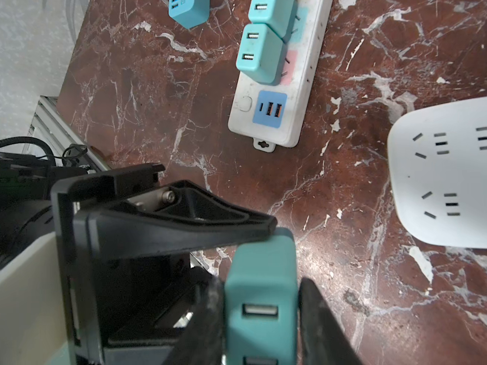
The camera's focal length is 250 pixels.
### If the white rounded-square socket block near (x=478, y=172) were shoved to the left across the picture, would it head toward the middle or the edge?
The middle

### To pass between the teal boxy plastic charger plug and the white rounded-square socket block near (x=478, y=172) without going around either, which side of the white rounded-square socket block near (x=478, y=172) should the fingers skim past, right or left?
Left

### If an editor dragged the two together until they overlapped, respecting occlusion by depth, which of the white rounded-square socket block near (x=478, y=172) or the teal boxy plastic charger plug would stay fully visible?
The teal boxy plastic charger plug

### Sliding a ruler held flat across the picture from its top edge downward, which of the teal boxy plastic charger plug or the white rounded-square socket block near (x=478, y=172) does the ruler reach first?
The white rounded-square socket block

